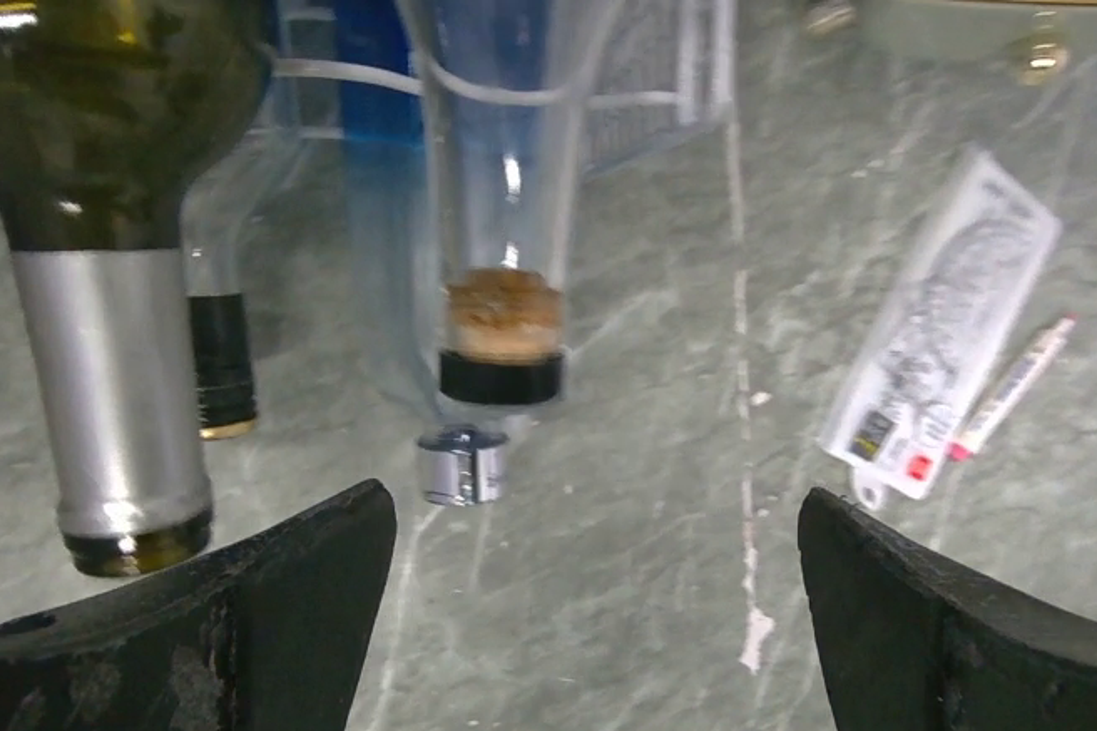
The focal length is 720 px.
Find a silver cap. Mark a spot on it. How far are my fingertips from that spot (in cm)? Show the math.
Where the fingertips would meet: pixel (593, 491), depth ≈ 14.9 cm
Silver cap: pixel (462, 467), depth ≈ 26.3 cm
Forward = object depth − fingertip depth = 26.3 − 14.9 = 11.4 cm
Right of the fingertips ≈ -5.3 cm
Down from the fingertips ≈ 0.5 cm
Distance = √(forward² + right² + down²) = √(11.4² + (-5.3)² + 0.5²) = 12.6 cm
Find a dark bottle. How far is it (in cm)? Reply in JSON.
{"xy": [86, 168], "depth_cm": 13.0}
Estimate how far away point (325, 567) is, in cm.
11.5
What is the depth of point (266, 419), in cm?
28.8
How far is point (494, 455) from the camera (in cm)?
26.8
